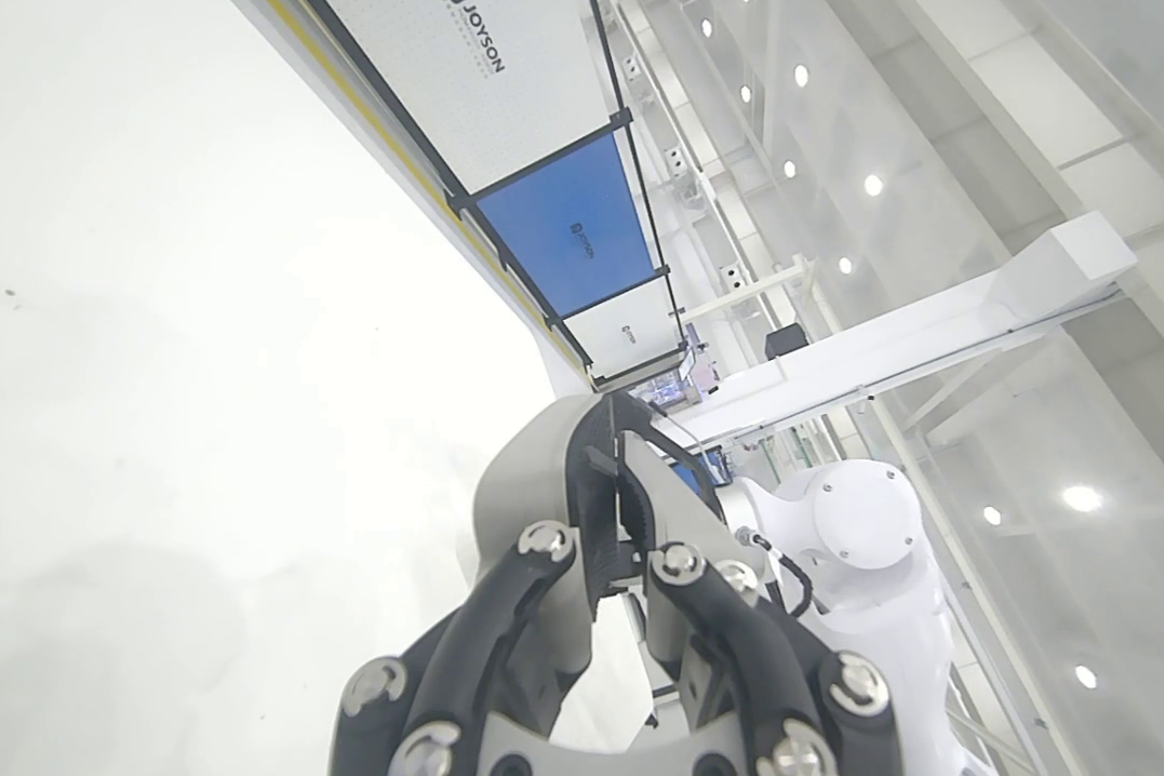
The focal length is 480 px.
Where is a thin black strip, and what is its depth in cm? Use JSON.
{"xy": [618, 121], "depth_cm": 185.6}
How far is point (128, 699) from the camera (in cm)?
13.9
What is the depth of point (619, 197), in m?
2.18
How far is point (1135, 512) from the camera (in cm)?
285.7
